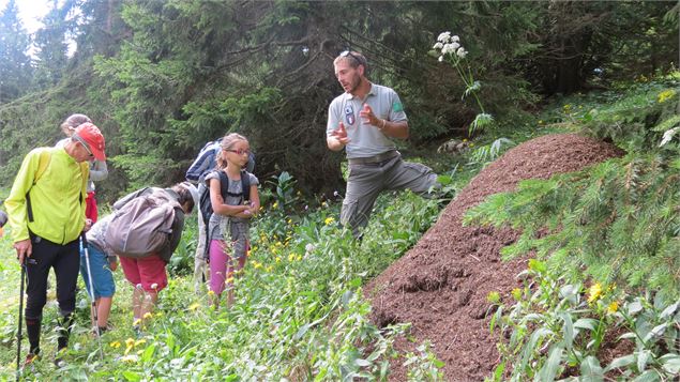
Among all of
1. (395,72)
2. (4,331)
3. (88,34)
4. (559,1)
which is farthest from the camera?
(88,34)

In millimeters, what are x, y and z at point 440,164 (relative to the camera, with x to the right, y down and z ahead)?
(1419, -377, 8227)

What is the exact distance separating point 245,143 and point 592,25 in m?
8.88

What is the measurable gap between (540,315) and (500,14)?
6471 mm

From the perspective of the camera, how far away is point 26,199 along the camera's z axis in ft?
14.8

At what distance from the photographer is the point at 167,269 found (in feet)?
25.0

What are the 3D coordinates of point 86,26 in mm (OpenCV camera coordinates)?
(-6314, -4103, 14523)

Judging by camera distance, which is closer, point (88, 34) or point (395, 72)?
point (395, 72)

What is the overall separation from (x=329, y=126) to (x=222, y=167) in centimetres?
103

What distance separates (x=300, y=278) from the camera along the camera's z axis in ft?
13.7

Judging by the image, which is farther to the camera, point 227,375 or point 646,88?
point 646,88

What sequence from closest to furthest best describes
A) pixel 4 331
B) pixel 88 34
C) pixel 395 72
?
pixel 4 331 → pixel 395 72 → pixel 88 34

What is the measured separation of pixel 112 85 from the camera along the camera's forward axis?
10.9m

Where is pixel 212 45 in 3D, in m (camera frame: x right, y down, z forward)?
(-1.79, -2.04, 8.18)

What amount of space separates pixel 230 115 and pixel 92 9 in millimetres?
9158

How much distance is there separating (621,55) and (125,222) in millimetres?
11669

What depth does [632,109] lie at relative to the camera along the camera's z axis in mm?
3014

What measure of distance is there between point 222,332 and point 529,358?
232 centimetres

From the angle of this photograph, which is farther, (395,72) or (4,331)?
(395,72)

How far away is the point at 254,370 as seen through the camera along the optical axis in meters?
3.10

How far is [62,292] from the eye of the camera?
15.7 ft

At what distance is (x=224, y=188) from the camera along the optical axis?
4836 millimetres

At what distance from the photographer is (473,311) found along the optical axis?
281 centimetres
